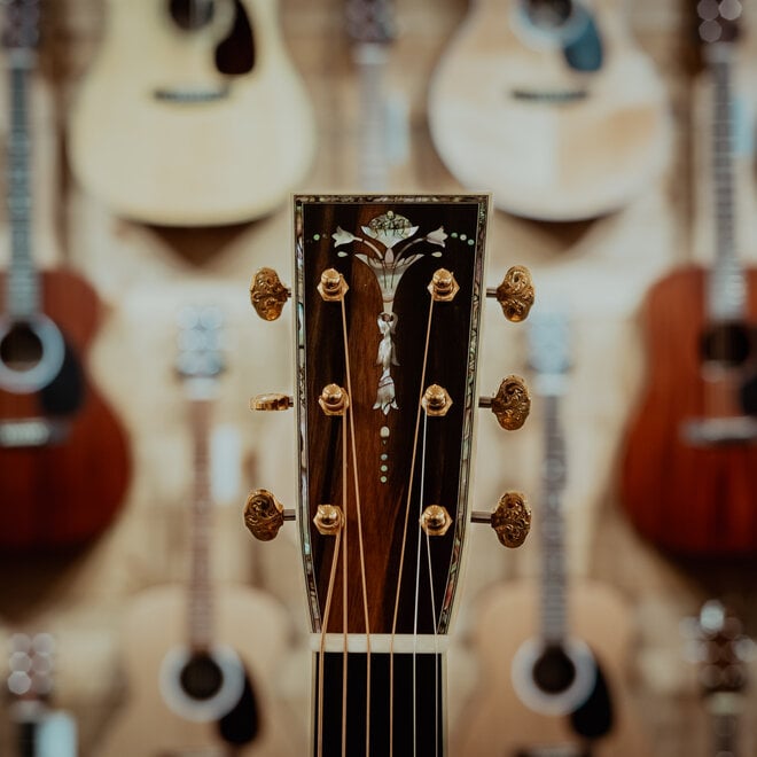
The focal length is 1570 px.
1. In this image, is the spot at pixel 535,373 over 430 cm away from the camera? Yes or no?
no
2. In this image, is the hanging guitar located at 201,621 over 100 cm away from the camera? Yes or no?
yes
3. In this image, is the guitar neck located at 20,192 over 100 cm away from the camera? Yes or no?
yes
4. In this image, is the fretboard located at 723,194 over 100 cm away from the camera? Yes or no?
yes
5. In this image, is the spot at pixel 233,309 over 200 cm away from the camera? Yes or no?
yes
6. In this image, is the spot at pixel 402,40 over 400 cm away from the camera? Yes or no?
no
